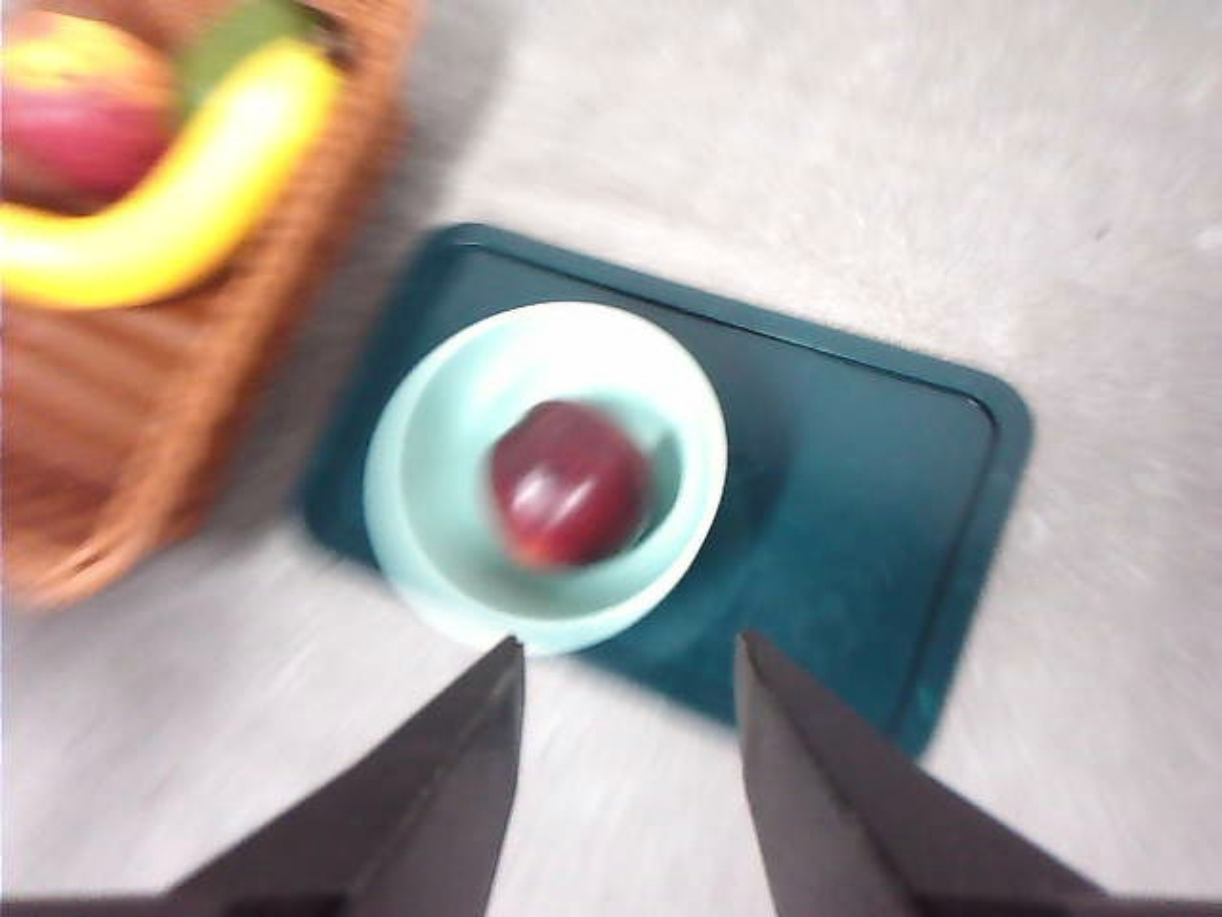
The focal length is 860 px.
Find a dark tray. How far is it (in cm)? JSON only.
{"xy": [875, 453], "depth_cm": 33.1}
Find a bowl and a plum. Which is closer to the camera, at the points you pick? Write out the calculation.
Bowl: at (604, 358), depth ≈ 31.9 cm
Plum: at (566, 472), depth ≈ 28.6 cm
Depths: 28.6 < 31.9
Answer: plum
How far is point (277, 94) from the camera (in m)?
0.348
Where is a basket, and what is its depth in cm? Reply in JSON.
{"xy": [125, 400], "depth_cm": 39.2}
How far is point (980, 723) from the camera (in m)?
0.301
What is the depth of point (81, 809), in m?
0.350
